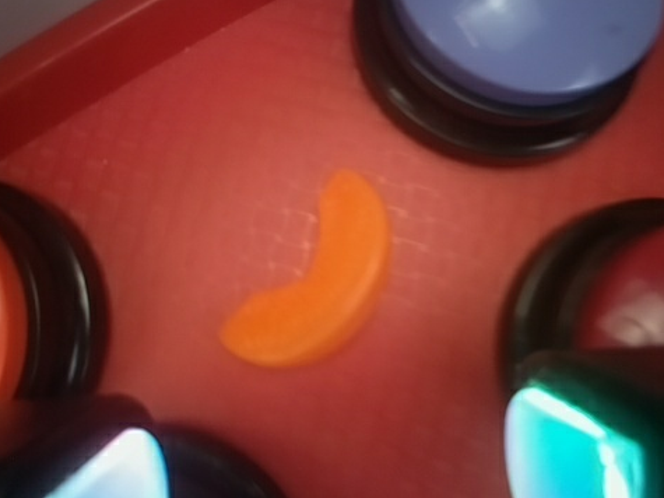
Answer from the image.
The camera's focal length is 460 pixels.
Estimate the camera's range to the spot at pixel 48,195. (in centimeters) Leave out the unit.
13.8
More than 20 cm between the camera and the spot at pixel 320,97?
no
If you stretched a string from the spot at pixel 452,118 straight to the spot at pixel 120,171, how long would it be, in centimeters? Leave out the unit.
9.8
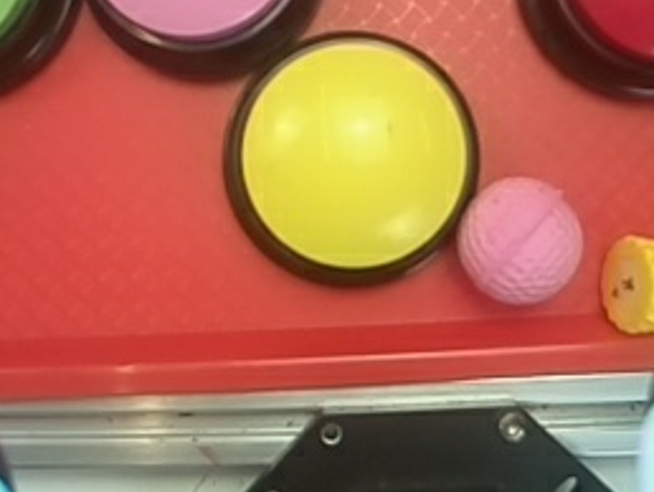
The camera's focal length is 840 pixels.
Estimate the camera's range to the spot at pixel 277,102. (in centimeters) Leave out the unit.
26.3
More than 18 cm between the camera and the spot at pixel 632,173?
yes
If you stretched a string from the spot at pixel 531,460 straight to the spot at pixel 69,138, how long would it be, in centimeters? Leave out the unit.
19.2
